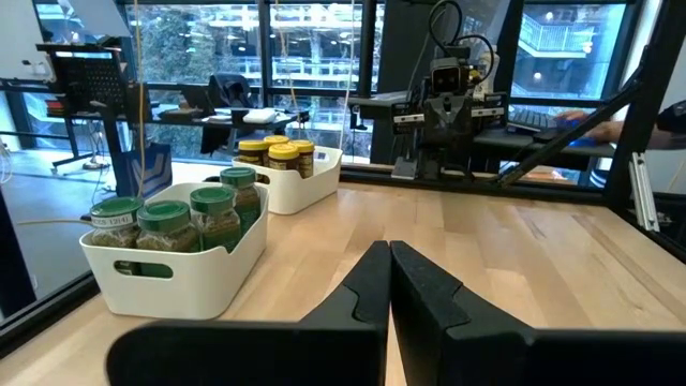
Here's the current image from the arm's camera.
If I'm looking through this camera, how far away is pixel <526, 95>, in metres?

3.335

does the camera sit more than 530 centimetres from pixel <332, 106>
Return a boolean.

false

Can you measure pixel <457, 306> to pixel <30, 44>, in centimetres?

467.3

